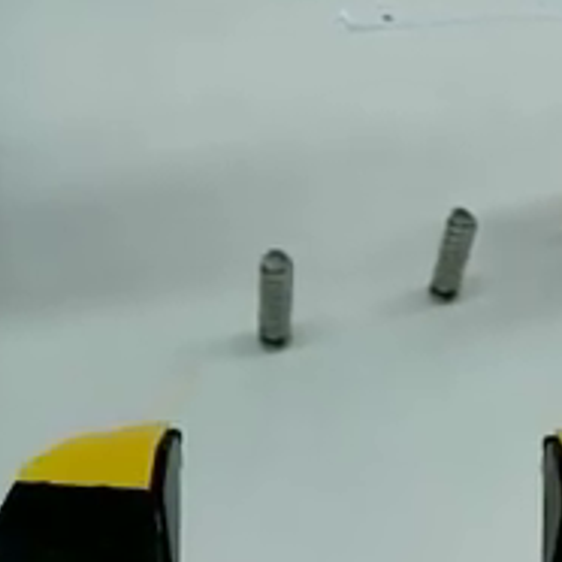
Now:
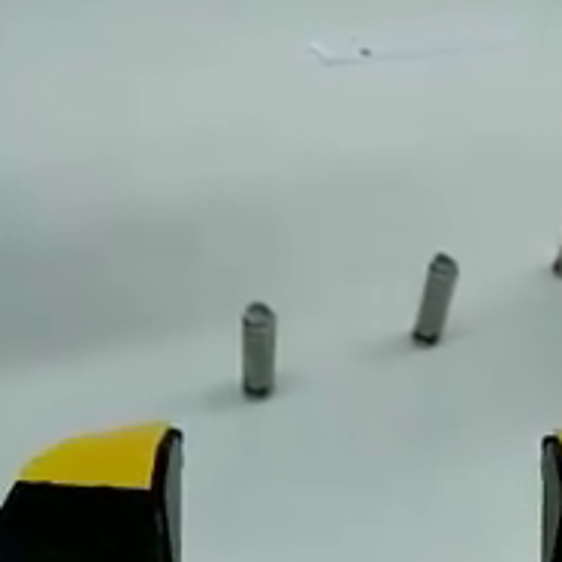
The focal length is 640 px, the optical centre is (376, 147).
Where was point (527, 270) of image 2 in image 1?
[544, 231]
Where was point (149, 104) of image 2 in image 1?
[172, 63]
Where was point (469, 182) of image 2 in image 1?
[489, 145]
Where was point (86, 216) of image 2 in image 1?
[107, 170]
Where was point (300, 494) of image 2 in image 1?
[312, 444]
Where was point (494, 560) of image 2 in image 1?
[503, 517]
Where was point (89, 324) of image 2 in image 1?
[107, 274]
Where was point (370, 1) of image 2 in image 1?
out of view
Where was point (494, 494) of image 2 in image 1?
[505, 450]
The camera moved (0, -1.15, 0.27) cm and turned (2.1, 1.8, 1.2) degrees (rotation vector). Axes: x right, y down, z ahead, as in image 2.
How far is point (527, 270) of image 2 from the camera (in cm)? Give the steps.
In image 1: (544, 231)
Lens distortion: too large to triangulate
Depth by eye: about 39.8 cm
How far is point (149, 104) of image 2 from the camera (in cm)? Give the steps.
In image 1: (172, 63)
Lens distortion: too large to triangulate
Depth by eye: about 52.7 cm
